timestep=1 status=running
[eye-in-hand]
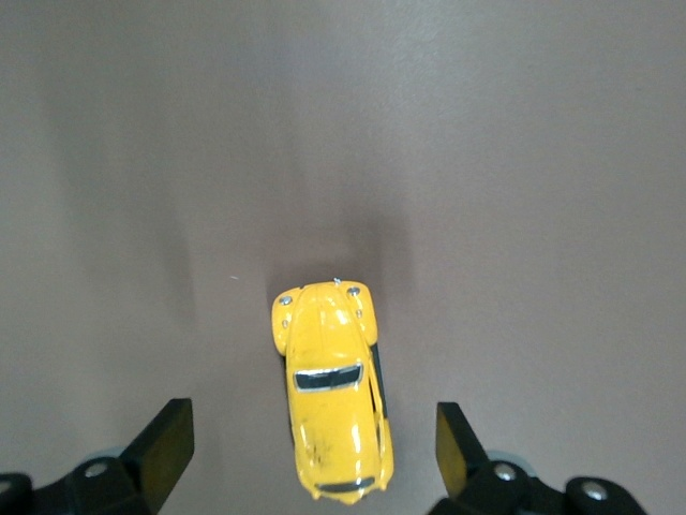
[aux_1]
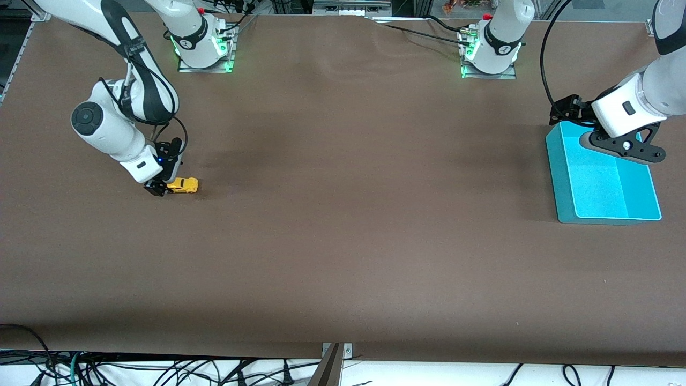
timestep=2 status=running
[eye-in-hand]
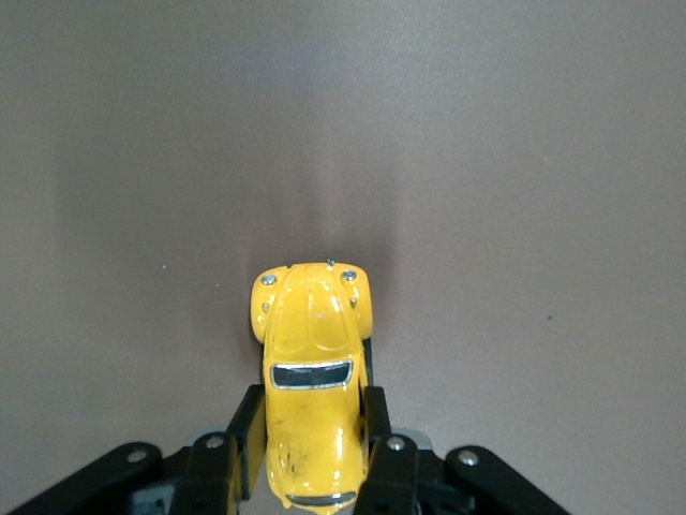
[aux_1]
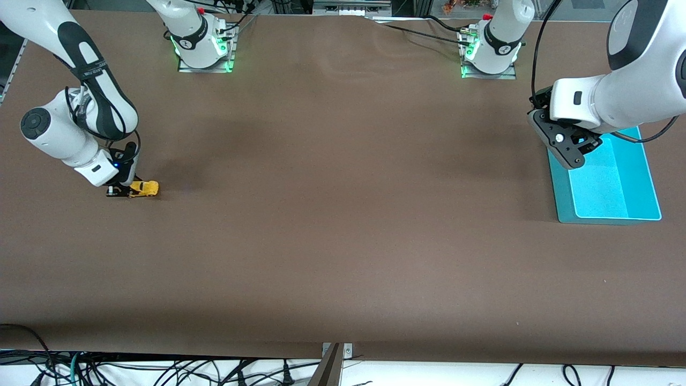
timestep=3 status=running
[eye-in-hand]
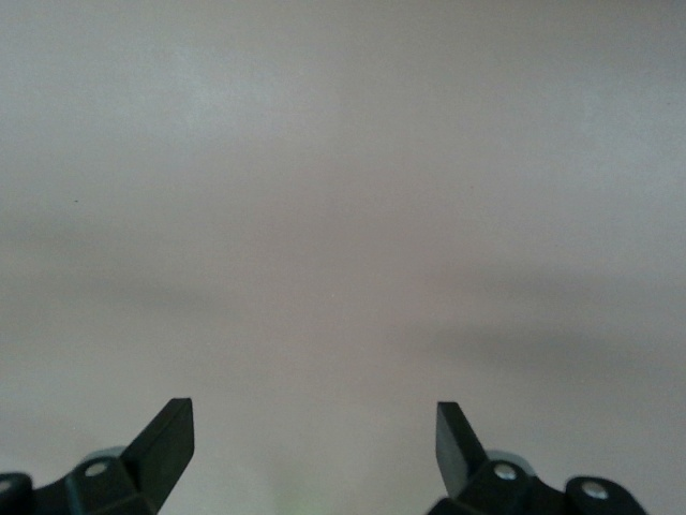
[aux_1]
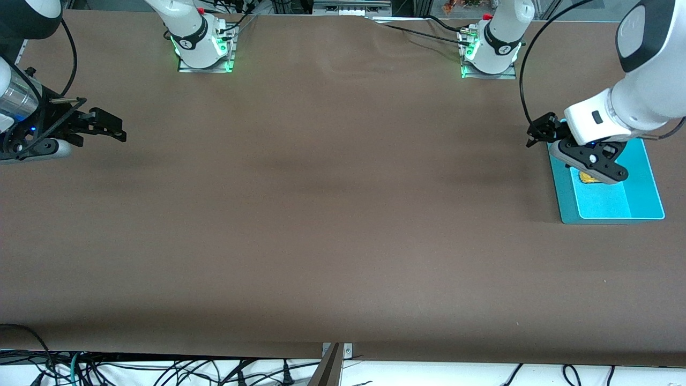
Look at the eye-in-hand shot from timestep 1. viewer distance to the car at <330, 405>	167 millimeters
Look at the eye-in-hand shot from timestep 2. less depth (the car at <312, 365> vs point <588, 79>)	the car at <312, 365>
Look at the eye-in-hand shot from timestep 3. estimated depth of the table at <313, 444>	613 millimeters
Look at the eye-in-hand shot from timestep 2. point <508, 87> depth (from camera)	171 millimeters
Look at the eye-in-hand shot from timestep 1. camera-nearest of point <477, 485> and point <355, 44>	point <477, 485>
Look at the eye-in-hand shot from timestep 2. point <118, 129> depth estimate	165 millimeters
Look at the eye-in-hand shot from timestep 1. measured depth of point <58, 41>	196 millimeters
